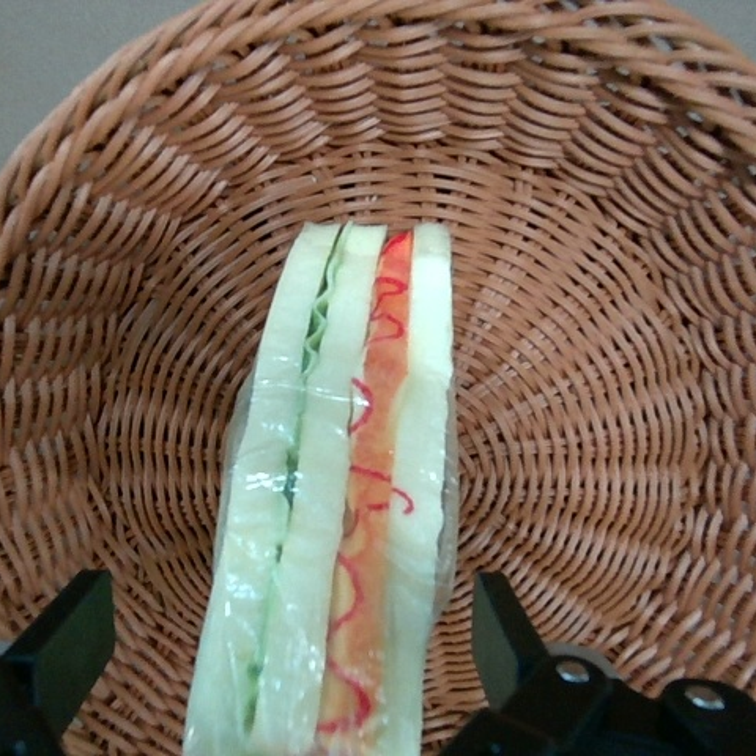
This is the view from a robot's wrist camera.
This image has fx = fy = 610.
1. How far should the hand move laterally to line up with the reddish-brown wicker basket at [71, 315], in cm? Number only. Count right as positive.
-7.6
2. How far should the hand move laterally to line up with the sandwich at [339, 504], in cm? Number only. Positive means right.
1.1
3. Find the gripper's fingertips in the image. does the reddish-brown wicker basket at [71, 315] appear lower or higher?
higher
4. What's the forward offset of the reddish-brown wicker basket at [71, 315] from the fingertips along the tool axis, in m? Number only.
0.047
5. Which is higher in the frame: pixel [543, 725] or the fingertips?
the fingertips
